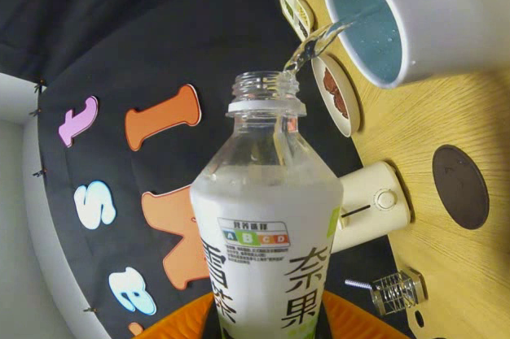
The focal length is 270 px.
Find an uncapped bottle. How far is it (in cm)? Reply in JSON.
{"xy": [265, 236], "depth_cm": 8.2}
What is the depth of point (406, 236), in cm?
46.6
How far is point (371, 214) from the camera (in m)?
0.38
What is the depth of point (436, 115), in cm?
22.3
